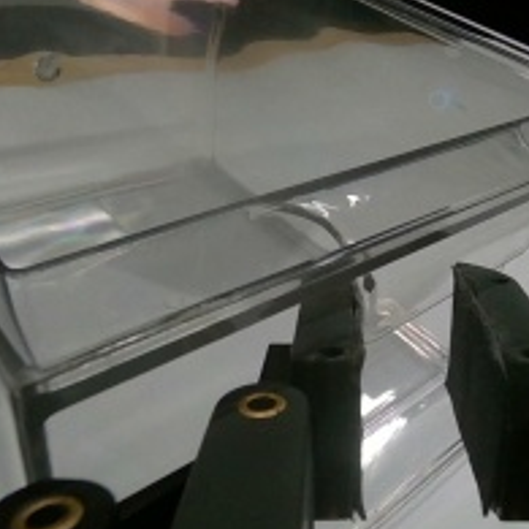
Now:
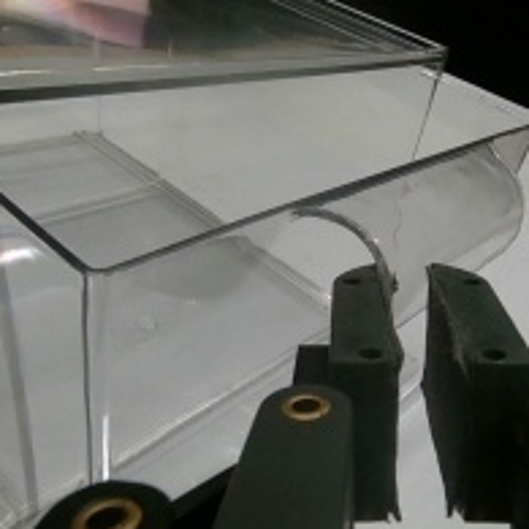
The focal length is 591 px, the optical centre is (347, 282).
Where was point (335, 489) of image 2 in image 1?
on the gripper
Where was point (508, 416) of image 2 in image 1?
on the gripper
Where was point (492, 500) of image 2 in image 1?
on the gripper
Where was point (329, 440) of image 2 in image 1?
on the gripper
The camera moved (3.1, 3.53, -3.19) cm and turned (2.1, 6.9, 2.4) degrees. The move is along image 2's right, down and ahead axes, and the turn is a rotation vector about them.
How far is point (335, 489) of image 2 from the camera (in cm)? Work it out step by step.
Same point in image 1: it moves with the camera, so can't triangulate
Estimated depth: about 5.8 cm
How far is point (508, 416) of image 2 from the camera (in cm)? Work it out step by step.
Same point in image 1: it moves with the camera, so can't triangulate
Estimated depth: about 7.7 cm
